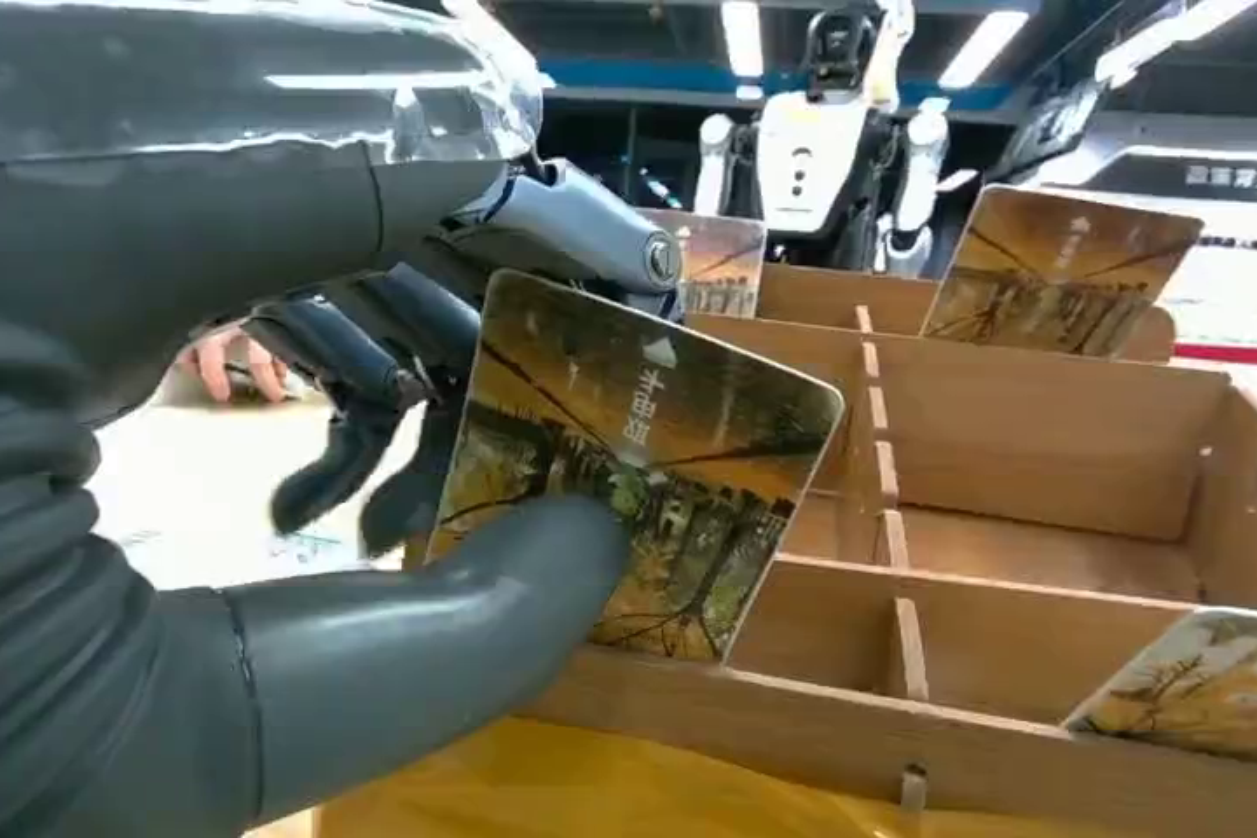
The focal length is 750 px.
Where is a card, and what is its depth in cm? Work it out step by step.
Position in the image: (1067, 261)
Opposite edges: (954, 260), (1162, 287)
Size in pixels = √((1162 − 954)² + (287 − 260)²) = 210 px
Real size ≈ 5.4 cm
Depth = focal length × real size / size in pixels = 750 × 5.4 / 210 = 19.3 cm
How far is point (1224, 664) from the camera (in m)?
0.097
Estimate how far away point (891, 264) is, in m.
2.025
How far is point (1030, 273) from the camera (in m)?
0.205
